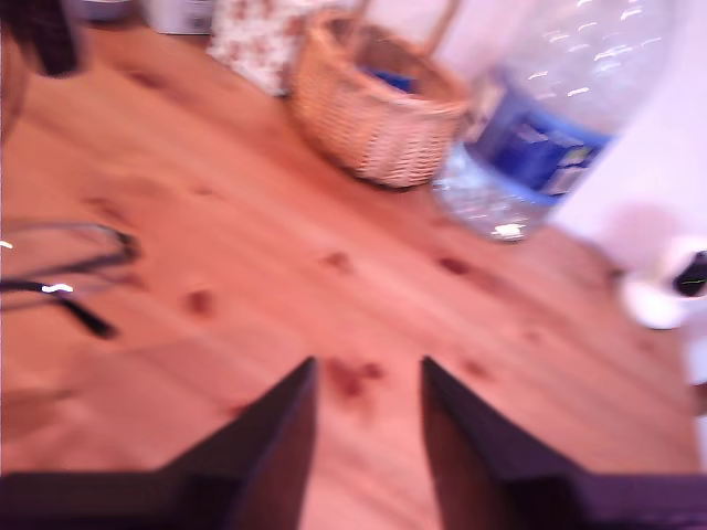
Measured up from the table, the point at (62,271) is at 0.000 m.
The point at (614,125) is 0.183 m above the table.
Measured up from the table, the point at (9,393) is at 0.000 m.
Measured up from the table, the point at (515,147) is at 0.123 m.
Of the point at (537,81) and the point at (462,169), the point at (537,81) is higher.
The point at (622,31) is 0.263 m above the table.
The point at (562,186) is 0.103 m above the table.
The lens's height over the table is 0.335 m.
